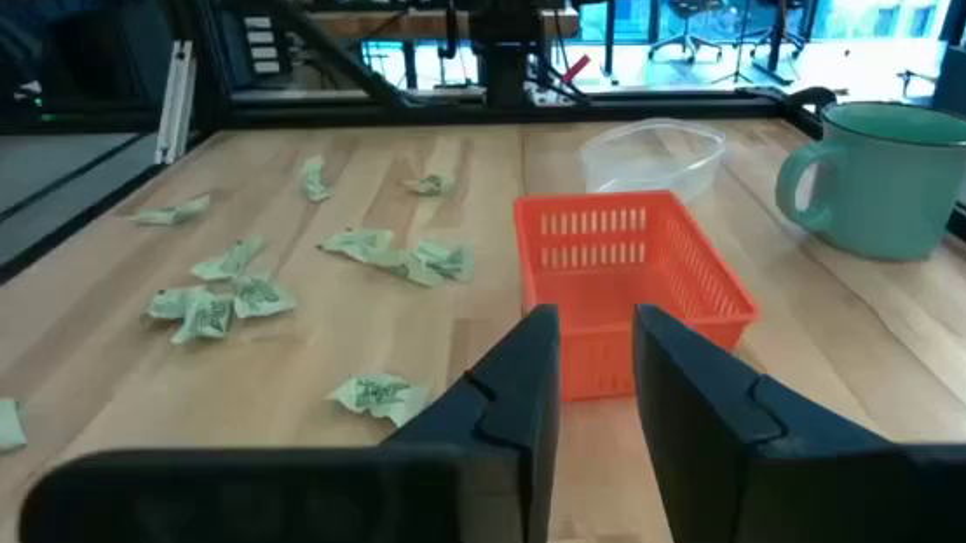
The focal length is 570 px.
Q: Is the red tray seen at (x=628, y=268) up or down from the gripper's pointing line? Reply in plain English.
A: Move the gripper down.
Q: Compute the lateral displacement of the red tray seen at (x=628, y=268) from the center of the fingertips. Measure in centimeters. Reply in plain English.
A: It's 4.2 cm right.
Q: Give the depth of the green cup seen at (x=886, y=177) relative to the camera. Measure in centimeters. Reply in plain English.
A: About 39.6 cm from the camera.
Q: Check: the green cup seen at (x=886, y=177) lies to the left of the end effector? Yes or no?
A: No.
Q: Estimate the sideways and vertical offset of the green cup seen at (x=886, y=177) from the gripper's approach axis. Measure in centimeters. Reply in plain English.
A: You'd move 22.2 cm right and 4.4 cm down.
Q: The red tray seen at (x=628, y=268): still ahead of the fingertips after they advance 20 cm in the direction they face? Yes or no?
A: Yes.
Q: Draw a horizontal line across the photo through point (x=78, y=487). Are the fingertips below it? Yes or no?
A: No.
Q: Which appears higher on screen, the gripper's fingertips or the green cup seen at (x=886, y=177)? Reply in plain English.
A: The green cup seen at (x=886, y=177) is higher in the shot.
